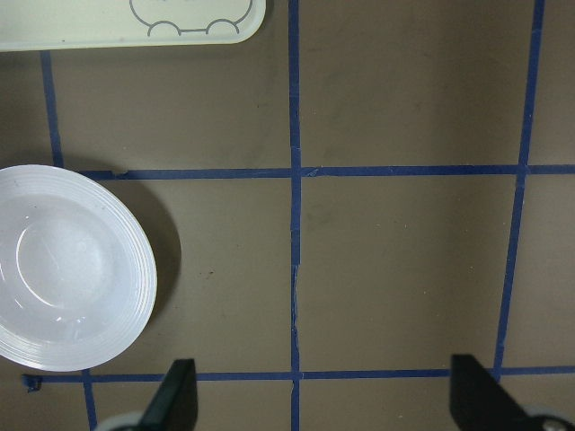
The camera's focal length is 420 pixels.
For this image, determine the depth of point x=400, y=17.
402 mm

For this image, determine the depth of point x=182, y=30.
401 mm

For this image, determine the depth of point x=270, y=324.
476 mm

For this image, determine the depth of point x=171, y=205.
443 mm

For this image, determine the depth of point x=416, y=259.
460 mm

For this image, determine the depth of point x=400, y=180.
439 mm

